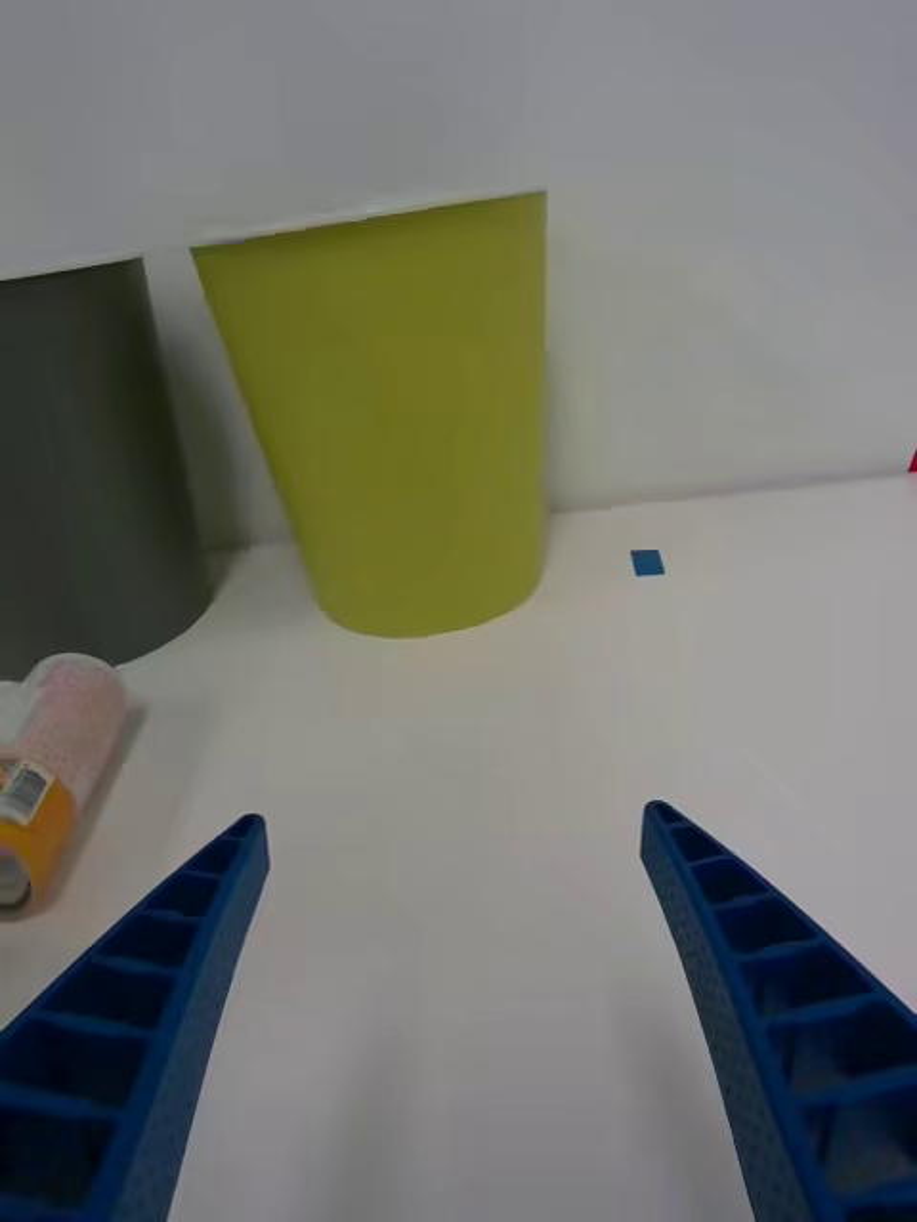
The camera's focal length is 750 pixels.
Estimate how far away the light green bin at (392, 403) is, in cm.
40.4
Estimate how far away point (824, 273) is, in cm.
50.7
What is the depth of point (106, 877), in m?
0.32
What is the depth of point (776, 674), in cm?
37.7
